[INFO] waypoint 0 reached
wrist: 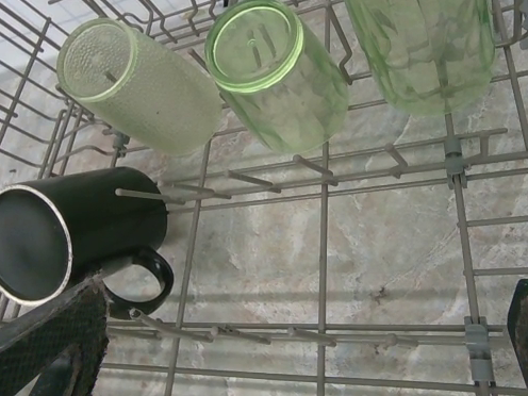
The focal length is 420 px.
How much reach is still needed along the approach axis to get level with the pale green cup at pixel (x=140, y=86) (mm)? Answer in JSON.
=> {"value_mm": 188}
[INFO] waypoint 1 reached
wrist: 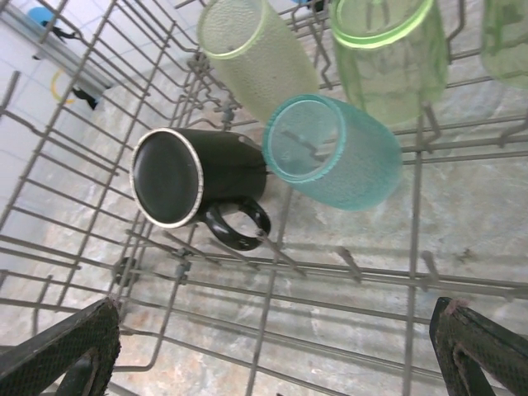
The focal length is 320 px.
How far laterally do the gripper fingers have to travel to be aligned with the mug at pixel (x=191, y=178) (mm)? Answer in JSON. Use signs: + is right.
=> {"right_mm": -62}
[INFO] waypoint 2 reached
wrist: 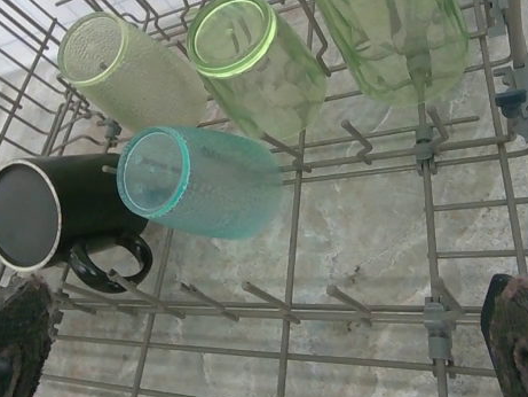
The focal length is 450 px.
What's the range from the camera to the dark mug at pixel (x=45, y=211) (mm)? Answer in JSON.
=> {"value_mm": 309}
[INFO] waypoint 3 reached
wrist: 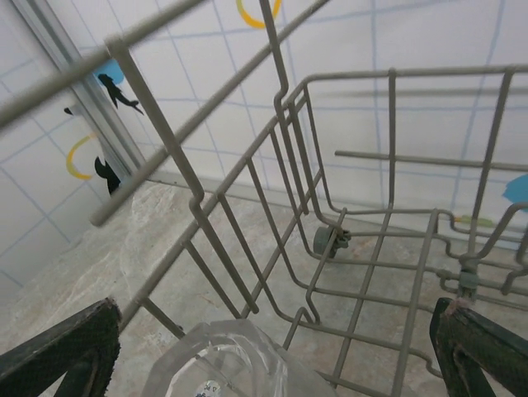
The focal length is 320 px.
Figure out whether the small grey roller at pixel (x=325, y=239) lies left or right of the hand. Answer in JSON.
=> {"value": "right"}
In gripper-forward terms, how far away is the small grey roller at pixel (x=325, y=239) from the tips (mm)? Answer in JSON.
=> {"value_mm": 170}
